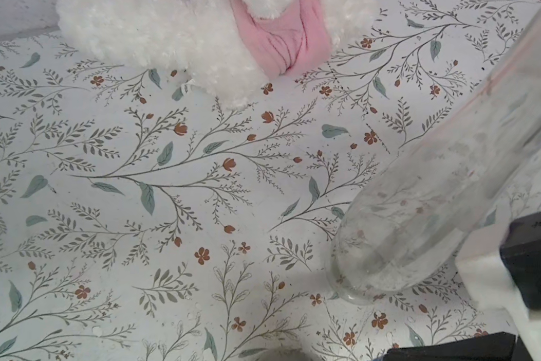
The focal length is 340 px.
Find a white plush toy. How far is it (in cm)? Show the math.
Pixel: (263, 25)
Opposite edges: (70, 42), (377, 4)
Apparent size = √((377 − 70)² + (42 − 4)²) = 309 px
Real size ≈ 29.8 cm
Distance = focal length × real size ÷ apparent size = 340 × 29.8 ÷ 309 = 32.8 cm
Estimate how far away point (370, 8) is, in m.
0.355
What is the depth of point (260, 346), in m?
0.342
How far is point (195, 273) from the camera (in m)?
0.360
